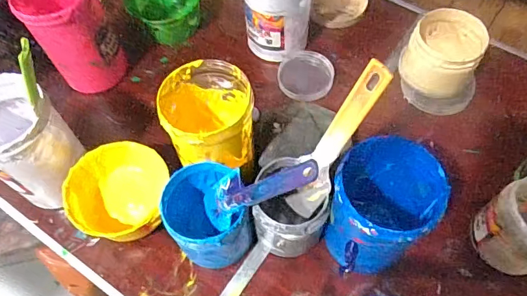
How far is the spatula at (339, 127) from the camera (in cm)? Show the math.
Opposite edges: (378, 60), (294, 210)
True size ≈ 16.2 cm
Size in pixels = √((378 − 294)² + (210 − 60)²) = 172 px
Focal length ≈ 430 px
Distance from the camera = focal length × true size / size in pixels = 430 × 16.2 / 172 = 40.5 cm
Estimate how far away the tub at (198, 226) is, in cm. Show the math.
Opposite edges: (208, 161), (208, 268)
True size ≈ 11.6 cm
Size in pixels = 268 − 161 = 107 px
Distance from the camera = focal length × true size / size in pixels = 430 × 11.6 / 107 = 46.6 cm
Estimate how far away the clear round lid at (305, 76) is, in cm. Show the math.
Opposite edges: (276, 76), (334, 76)
True size ≈ 8.3 cm
Size in pixels = 334 − 276 = 58 px
Distance from the camera = focal length × true size / size in pixels = 430 × 8.3 / 58 = 61.5 cm
